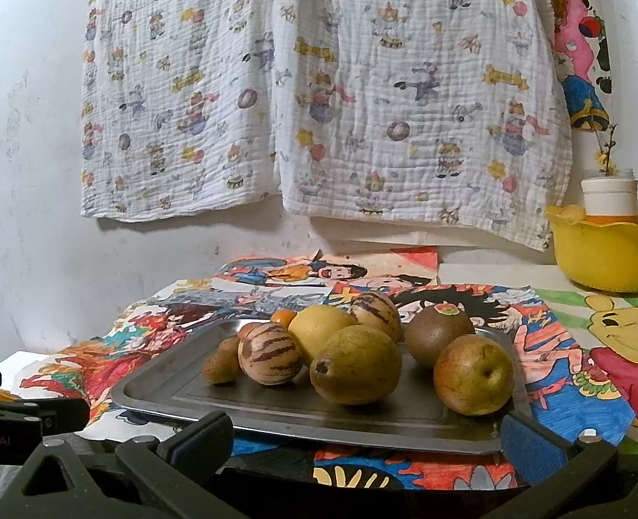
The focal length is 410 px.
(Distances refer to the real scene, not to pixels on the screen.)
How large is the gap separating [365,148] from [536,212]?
285mm

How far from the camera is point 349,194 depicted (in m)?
0.651

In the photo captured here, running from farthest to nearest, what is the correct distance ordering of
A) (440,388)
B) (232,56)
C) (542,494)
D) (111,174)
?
(111,174) > (232,56) > (440,388) > (542,494)

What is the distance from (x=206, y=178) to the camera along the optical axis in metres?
0.744

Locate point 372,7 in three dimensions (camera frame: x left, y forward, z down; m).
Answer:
(-0.073, 0.589, -0.419)

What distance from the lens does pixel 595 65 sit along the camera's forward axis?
0.514 m

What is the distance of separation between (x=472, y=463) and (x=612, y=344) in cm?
22.6

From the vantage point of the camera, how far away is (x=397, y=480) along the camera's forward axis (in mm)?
190

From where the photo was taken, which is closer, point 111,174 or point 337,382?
point 337,382

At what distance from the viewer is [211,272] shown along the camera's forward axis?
2.633 feet

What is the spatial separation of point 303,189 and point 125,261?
0.486 m

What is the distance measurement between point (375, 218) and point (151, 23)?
0.625 meters

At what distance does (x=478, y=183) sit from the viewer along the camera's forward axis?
0.597m

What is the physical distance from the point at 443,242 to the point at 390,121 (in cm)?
21.2

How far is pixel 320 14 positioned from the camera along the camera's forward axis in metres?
0.608

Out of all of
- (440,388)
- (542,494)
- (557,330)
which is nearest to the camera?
(542,494)

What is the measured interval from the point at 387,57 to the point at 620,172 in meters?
0.387

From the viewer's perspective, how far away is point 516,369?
26.2 centimetres

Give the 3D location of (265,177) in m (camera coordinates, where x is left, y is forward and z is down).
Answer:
(0.094, 0.707, -0.143)

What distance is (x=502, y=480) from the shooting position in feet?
0.569

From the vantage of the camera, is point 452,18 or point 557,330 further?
point 452,18

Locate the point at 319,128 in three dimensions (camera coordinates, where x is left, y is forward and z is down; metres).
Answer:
(0.003, 0.631, -0.206)

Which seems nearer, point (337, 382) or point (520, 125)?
point (337, 382)
